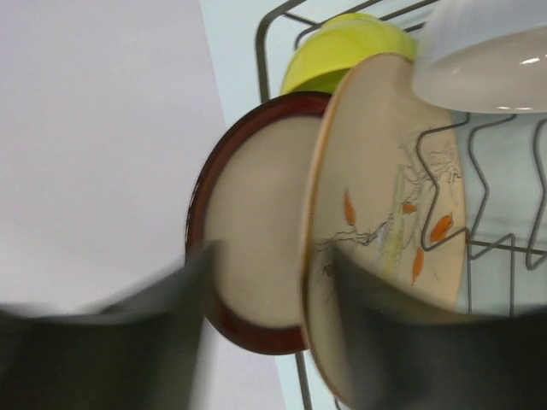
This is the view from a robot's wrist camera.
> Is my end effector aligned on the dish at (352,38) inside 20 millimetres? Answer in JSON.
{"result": false}
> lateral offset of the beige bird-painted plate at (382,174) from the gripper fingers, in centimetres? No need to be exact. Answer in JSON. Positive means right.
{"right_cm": 6}
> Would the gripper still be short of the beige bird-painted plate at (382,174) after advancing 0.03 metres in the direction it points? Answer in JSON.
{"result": true}
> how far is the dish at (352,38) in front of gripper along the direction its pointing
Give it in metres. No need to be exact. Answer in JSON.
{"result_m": 0.13}
